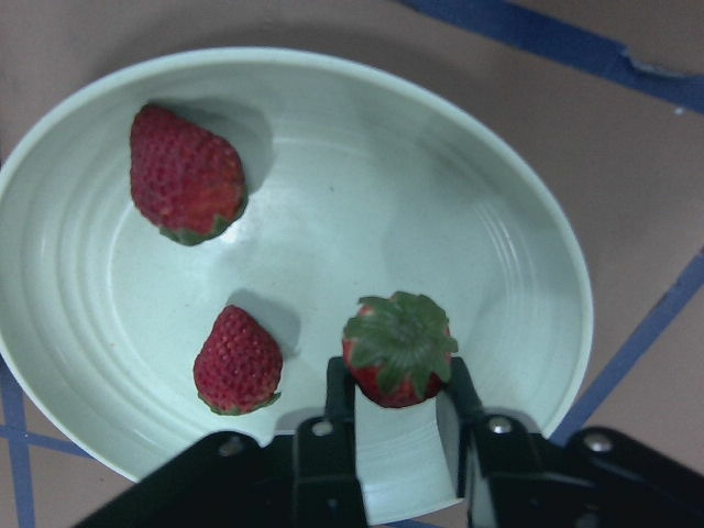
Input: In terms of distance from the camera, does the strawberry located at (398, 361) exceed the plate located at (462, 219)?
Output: No.
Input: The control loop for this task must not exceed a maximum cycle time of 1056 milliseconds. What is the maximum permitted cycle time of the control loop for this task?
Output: The maximum permitted cycle time is 1056 milliseconds.
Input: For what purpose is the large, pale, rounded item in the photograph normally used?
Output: It is normally used for holding or serving food.
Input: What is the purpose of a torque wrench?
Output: A torque wrench is used to tighten a fastener to a specified torque.
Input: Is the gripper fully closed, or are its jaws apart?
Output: The jaws are apart, partly closed around an object held between them.
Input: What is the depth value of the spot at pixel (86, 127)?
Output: 5.4 inches.
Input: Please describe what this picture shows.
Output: A dark gripper holds a strawberry above a pale, rounded dish containing two other strawberries, on a brown surface marked with strips of blue tape.
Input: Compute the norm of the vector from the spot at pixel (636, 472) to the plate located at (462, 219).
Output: 3.3 inches.
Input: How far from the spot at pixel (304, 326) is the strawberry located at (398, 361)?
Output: 2.7 inches.
